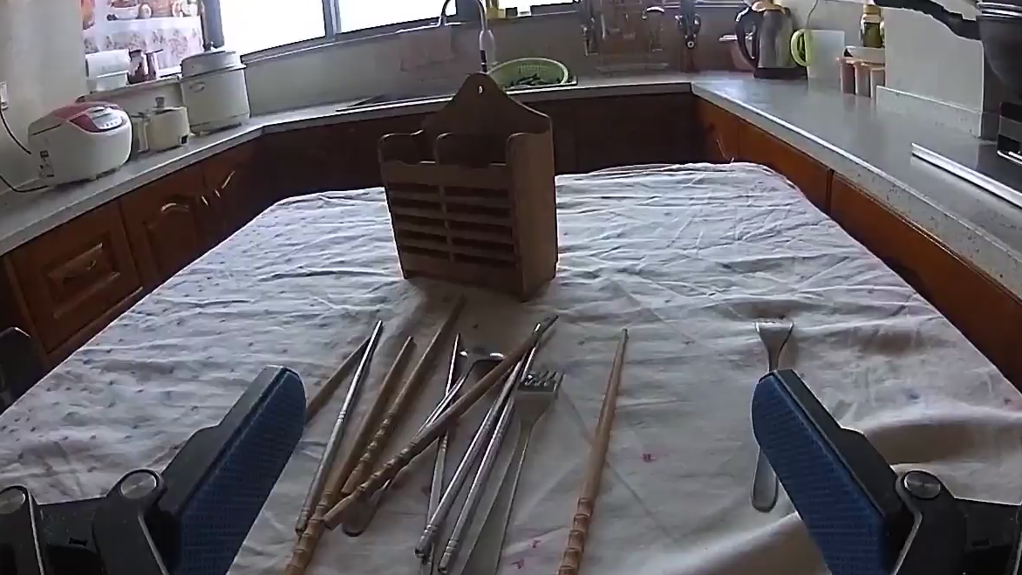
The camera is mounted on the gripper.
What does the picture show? A two-jawed gripper is over a cloth-covered kitchen table with scattered chopsticks, forks and other utensils in front of a wooden slatted holder.
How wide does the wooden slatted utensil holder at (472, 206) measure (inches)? Approx. 6.2 in
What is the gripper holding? Nothing; it's open and empty.
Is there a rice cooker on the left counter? Yes, a white and red rice cooker sits on the left counter.
